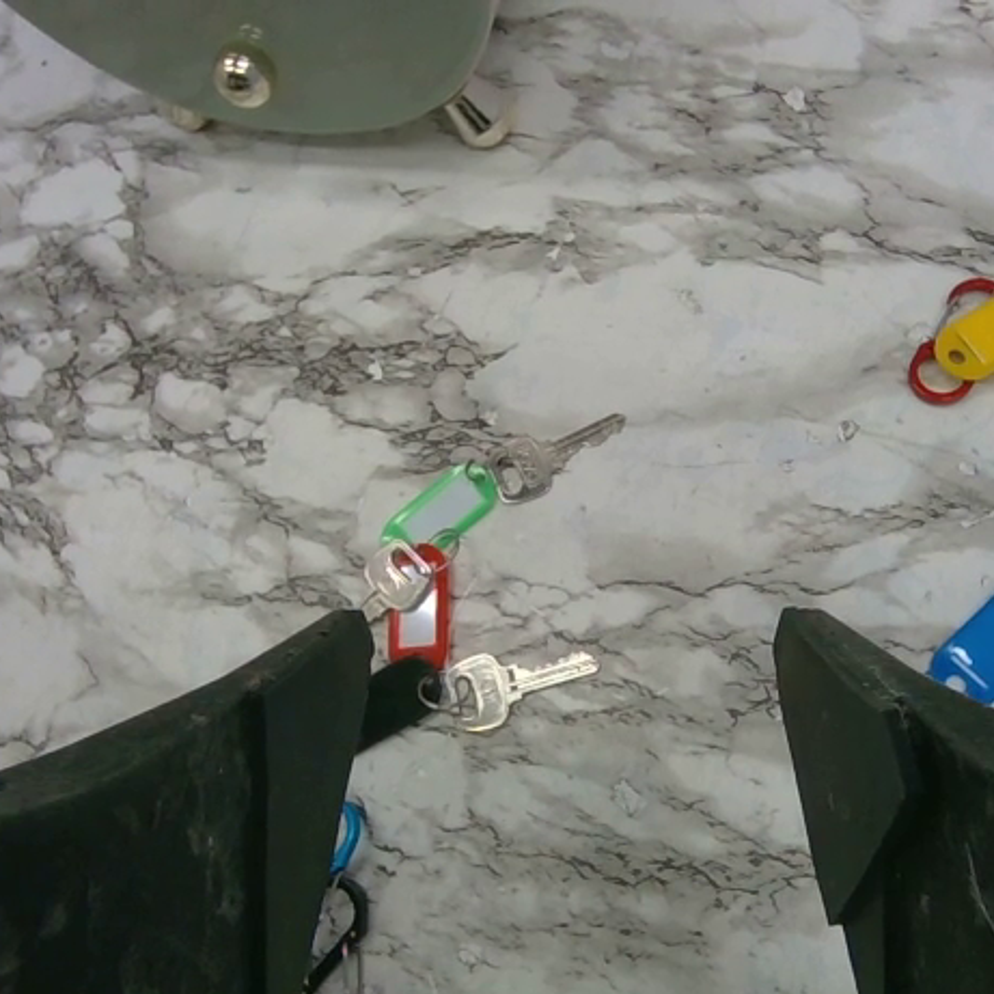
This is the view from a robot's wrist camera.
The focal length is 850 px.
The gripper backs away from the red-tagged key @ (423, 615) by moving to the right.
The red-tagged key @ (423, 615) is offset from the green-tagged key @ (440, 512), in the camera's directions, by 3 mm left, 36 mm down and 15 mm back.
